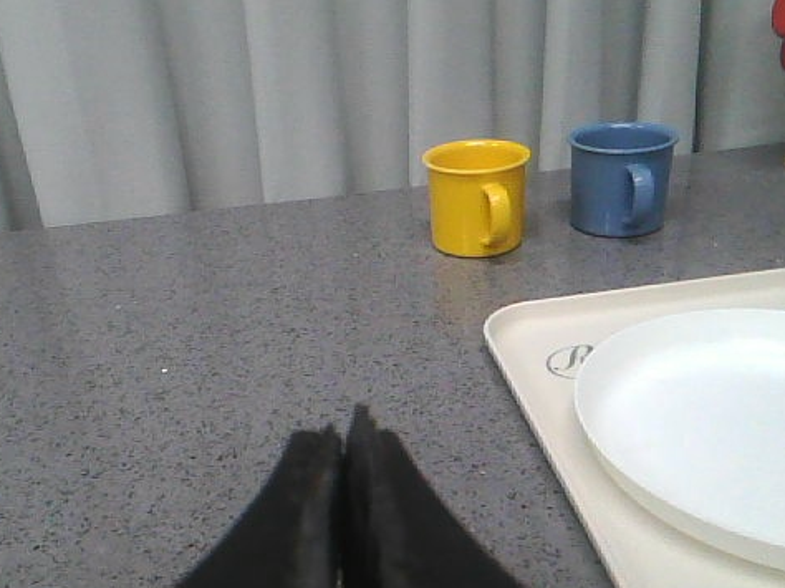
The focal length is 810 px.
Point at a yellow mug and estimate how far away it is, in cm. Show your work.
Pixel: (476, 183)
Opposite edges: (429, 197), (524, 197)
Span in pixels = 524 - 429 = 95 px
True span ~ 6.6 cm
Distance = focal length * true span / span in pixels = 810 * 6.6 / 95 = 56.3 cm
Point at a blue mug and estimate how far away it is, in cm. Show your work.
Pixel: (620, 159)
Opposite edges: (572, 179), (668, 179)
Span in pixels = 668 - 572 = 96 px
True span ~ 6.6 cm
Distance = focal length * true span / span in pixels = 810 * 6.6 / 96 = 55.7 cm
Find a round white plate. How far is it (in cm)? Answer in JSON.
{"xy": [731, 419], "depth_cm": 38.4}
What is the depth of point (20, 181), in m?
0.720
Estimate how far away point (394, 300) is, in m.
0.536
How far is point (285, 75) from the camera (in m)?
0.686
